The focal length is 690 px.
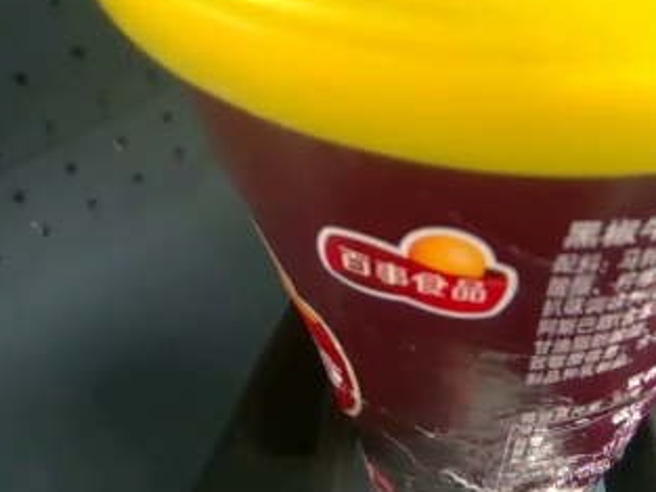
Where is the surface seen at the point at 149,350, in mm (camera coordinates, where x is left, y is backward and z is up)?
(77, -309, -46)

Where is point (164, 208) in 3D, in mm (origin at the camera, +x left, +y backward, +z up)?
(80, -355, 18)

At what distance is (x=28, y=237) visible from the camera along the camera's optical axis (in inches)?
13.06

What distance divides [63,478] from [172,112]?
170 millimetres

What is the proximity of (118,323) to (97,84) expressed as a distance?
103mm

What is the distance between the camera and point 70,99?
0.995ft

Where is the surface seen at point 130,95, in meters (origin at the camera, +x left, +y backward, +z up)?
(0.086, -0.321, 0.066)

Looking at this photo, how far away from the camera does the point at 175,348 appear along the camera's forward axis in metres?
0.308

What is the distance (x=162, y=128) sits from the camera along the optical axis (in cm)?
34.3

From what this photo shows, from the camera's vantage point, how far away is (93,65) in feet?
0.986

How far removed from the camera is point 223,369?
29.9 cm

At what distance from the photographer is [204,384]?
0.296 metres

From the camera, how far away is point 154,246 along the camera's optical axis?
0.342 metres

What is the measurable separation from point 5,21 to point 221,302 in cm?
13.7

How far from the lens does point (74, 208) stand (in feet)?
1.108
